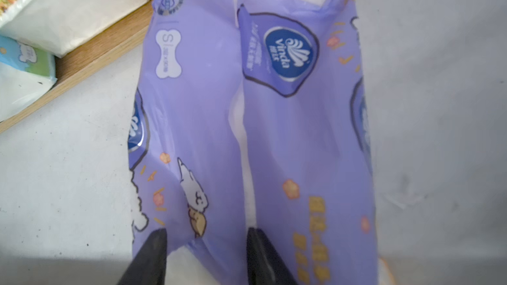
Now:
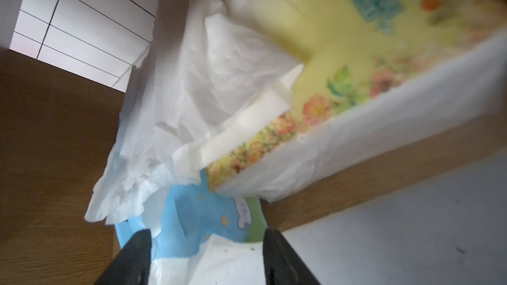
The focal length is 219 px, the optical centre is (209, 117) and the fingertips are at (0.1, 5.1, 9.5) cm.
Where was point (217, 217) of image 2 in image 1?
out of view
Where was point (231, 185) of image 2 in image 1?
[2, 22]
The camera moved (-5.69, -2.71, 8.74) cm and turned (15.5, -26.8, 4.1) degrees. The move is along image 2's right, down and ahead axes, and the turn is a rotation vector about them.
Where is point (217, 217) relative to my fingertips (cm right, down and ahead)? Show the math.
Match in image 1: out of view, so can't triangulate
Estimated depth ≈ 8.8 cm
Right of the camera ≈ 0.4 cm
Down from the camera ≈ 3.8 cm
From the fingertips = (right, down, depth) − fingertips = (0.4, 3.8, 8.8) − (0.1, 5.1, 9.5) = (0.3, -1.3, -0.7) cm
If I closed now, would that point be between the fingertips? maybe
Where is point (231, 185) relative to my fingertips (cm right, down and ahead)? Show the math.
Match in image 1: (2, 22)
Lens distortion: small
Corrected for the turn = (2, 22) rotated by (-15.5, 26.8, -4.1) degrees = (147, 109)
Parallax in x = 147 − 231 = -84 px
Pixels from centre = 147 − 209 = -62 px
Depth = (focal length × move right − pixels from centre × move ahead) / parallax = (219 × (-5.69) − (-62) × 8.74) / (-84) = (-1246.11 − (-541.88)) / (-84) = -704.23 / (-84) = 8.4 cm
Right of the camera = (x − centre x) × depth / focal length = (231 − 209) × 8.4 / 219 = 0.8 cm
Down from the camera = (y − centre y) × depth / focal length = (185 − 117) × 8.4 / 219 = 2.6 cm
From the fingertips = (right, down, depth) − fingertips = (0.8, 2.6, 8.4) − (0.1, 5.1, 9.5) = (0.7, -2.5, -1.1) cm
If I closed now, would that point be between the fingertips? no
